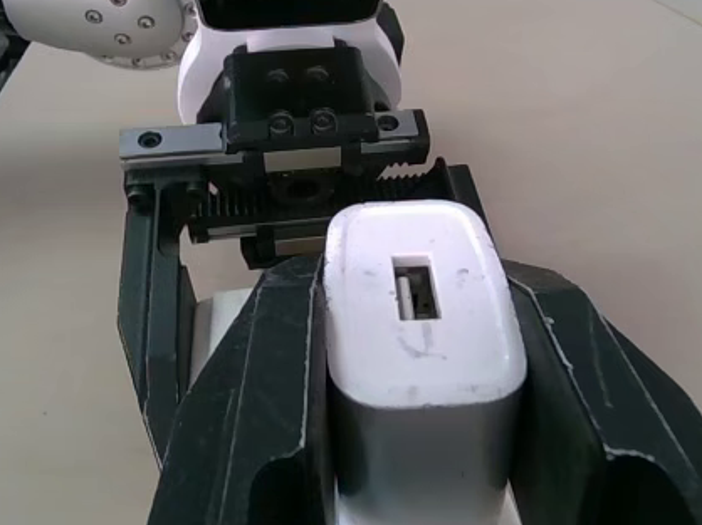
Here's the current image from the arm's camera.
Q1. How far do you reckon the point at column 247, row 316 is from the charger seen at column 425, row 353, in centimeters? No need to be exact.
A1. roughly 2 cm

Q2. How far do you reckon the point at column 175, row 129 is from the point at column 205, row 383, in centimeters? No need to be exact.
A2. roughly 11 cm

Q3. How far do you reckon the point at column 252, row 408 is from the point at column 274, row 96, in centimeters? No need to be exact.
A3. roughly 11 cm

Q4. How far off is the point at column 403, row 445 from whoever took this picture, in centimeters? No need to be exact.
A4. The depth is 7 cm.

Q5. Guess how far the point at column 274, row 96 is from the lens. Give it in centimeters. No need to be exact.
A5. Around 16 cm.

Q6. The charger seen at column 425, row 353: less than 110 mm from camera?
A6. yes

